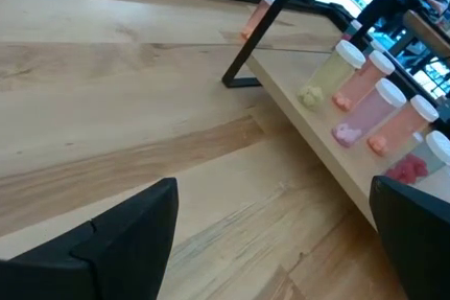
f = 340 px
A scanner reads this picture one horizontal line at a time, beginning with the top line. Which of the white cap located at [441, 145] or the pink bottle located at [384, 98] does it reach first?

the pink bottle

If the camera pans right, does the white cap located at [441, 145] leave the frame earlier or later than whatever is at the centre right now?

later

